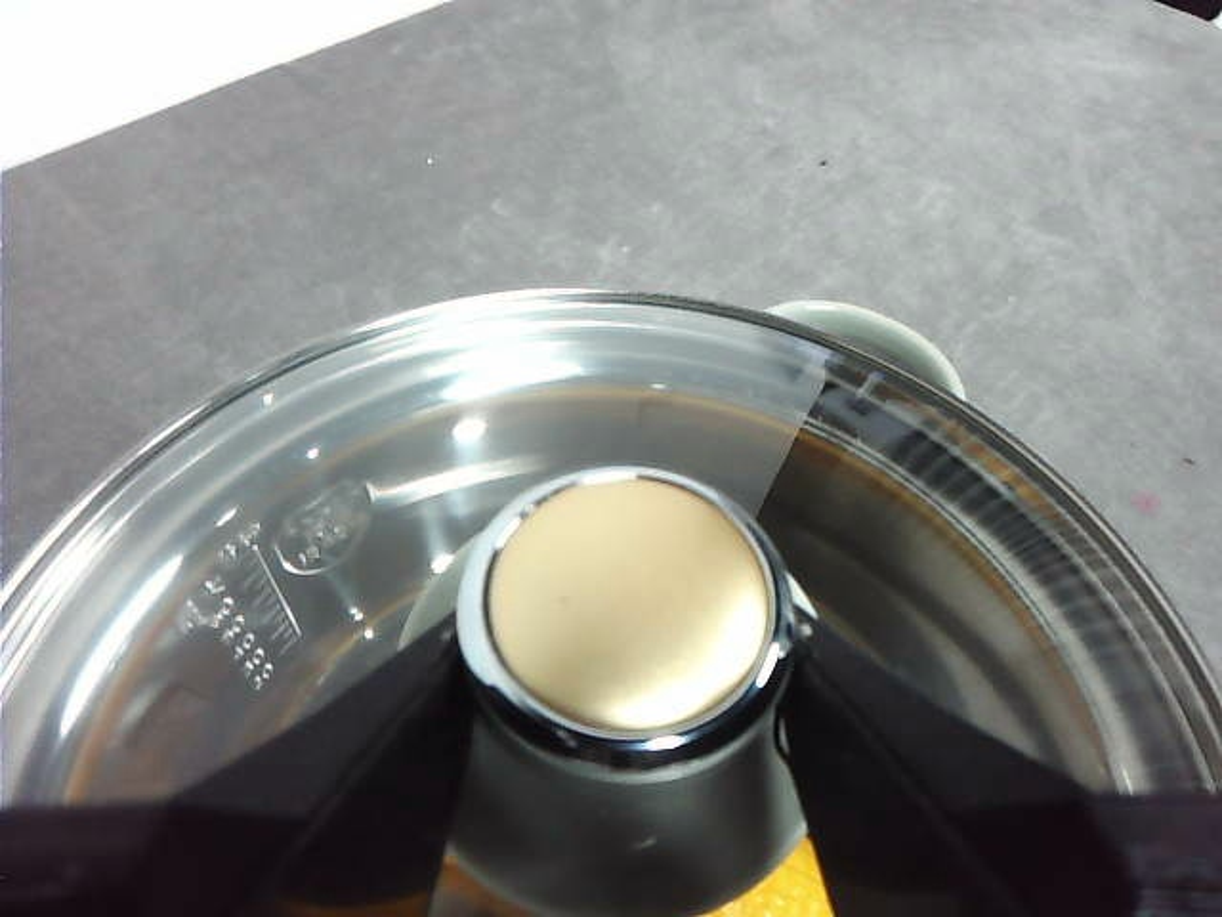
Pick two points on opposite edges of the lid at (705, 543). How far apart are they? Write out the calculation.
Physical size ≈ 24.0 cm
Edge pixels: (33, 553), (1116, 538)
Size in the image = √((1116 − 33)² + (553 − 538)²) = 1083 px
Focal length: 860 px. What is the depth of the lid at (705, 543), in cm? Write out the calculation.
Depth = focal length × physical size ÷ size in the image = 860 × 24.0 ÷ 1083 = 19.1 cm
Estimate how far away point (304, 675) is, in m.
0.211
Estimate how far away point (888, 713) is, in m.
0.096
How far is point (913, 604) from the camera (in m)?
0.240
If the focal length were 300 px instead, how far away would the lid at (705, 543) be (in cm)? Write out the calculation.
Depth = focal length × physical size ÷ size in the image = 300 × 24.0 ÷ 1083 = 6.6 cm
